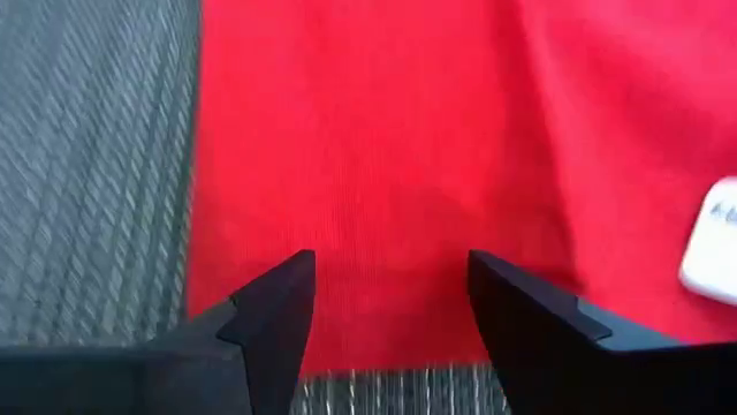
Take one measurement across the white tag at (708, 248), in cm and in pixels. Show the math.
Real size ≈ 3.3 cm
Endpoints: (708, 191), (708, 295)
Size in pixels = 295 - 191 = 104 px
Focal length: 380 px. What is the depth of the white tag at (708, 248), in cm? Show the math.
Depth = focal length * real size / size in pixels = 380 * 3.3 / 104 = 12.1 cm
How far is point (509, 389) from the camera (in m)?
0.083
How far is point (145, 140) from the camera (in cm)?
13.8
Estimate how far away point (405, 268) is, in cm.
12.1
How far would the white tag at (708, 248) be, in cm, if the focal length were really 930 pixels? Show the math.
Depth = focal length * real size / size in pixels = 930 * 3.3 / 104 = 29.5 cm
